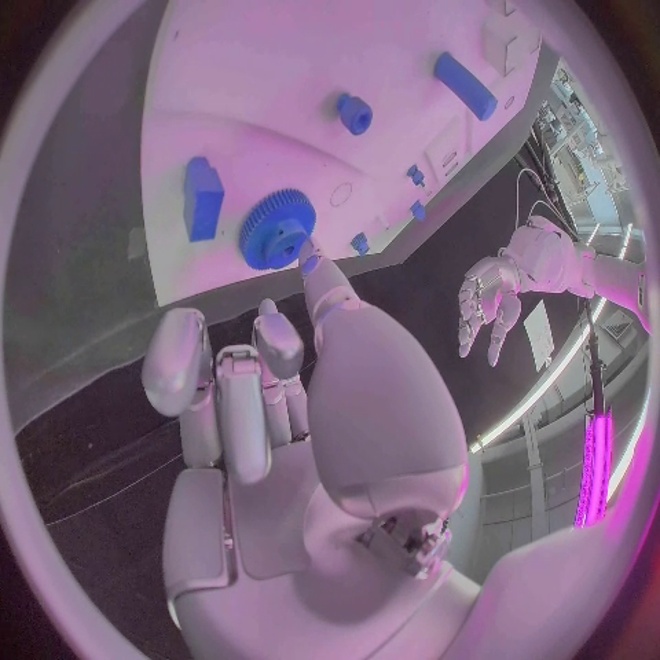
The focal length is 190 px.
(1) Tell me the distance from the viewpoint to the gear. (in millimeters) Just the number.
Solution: 115
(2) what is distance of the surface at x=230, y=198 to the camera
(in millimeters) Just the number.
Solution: 88
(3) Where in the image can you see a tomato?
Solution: not in this picture
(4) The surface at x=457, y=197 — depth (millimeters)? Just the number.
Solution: 375
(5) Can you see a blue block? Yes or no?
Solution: yes
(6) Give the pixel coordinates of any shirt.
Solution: not found
